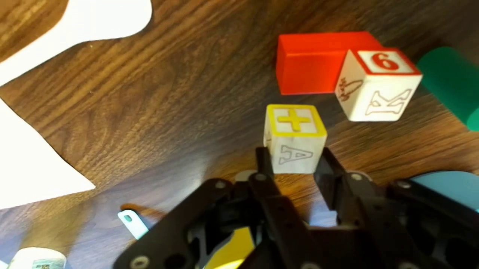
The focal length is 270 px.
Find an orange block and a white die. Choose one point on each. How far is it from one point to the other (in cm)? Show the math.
Orange block: at (311, 52), depth ≈ 15.9 cm
White die: at (380, 77), depth ≈ 13.7 cm
Difference in the image plane ≈ 3.4 cm
Depth difference = 15.9 − 13.7 = 2.2 cm
Total distance = √(difference in the image plane² + depth difference²) = √(3.4² + 2.2²) = 4.0 cm
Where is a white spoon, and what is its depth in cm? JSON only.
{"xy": [97, 19], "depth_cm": 15.8}
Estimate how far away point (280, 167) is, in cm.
15.6
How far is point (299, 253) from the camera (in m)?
0.073
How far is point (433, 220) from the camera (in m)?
0.104
